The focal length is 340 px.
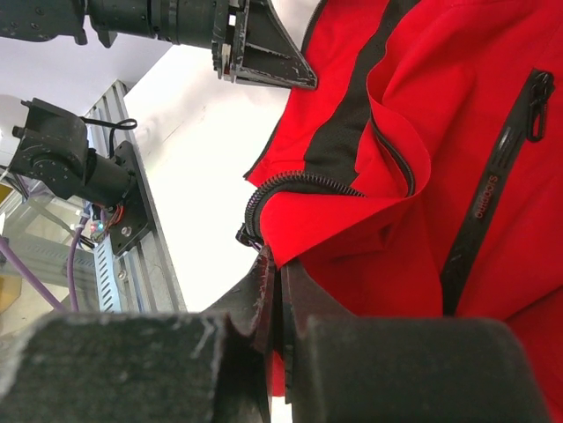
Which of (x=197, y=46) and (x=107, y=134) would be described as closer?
(x=197, y=46)

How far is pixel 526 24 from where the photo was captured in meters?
0.216

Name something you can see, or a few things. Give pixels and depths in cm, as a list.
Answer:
- pocket zip (510,132): 21.2 cm
- zipper (299,181): 14.4 cm

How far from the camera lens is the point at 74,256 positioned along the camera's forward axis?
1.651 feet

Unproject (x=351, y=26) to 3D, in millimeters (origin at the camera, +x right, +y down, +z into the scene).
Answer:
(67, -176, 326)

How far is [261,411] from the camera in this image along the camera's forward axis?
7.3cm

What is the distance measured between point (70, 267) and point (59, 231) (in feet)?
0.802

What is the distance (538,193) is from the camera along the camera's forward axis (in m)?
0.191

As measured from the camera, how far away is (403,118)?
0.697 feet

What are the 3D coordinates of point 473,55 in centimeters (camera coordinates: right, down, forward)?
(12.8, -10.4, 22.6)

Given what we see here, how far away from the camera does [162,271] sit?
387 mm

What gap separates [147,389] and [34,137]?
1.401 ft

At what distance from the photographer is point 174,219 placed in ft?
1.349

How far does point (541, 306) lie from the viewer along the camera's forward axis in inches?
7.04

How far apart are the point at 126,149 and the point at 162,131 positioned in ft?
0.238

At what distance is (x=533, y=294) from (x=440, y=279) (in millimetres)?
46

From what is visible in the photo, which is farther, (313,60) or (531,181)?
(313,60)

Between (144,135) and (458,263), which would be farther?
(144,135)
